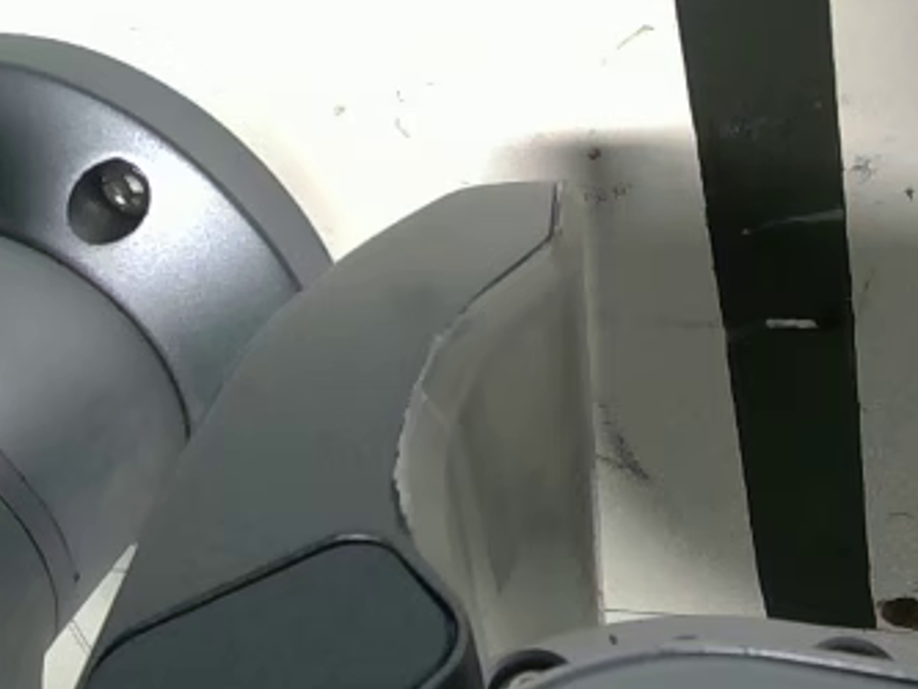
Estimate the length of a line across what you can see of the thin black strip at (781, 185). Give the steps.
Real size ≈ 1.9 cm
Endpoints: (705, 192), (842, 181)
Size in the image = √((842 − 705)² + (192 − 181)²) = 137 px
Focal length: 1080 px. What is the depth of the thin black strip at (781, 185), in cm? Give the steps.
Depth = focal length × real size ÷ size in the image = 1080 × 1.9 ÷ 137 = 15.0 cm
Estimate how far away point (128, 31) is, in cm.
16.7
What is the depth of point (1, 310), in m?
0.15
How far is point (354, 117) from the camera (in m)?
0.17
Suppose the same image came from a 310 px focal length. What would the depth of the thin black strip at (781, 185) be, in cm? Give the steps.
Depth = focal length × real size ÷ size in the image = 310 × 1.9 ÷ 137 = 4.3 cm
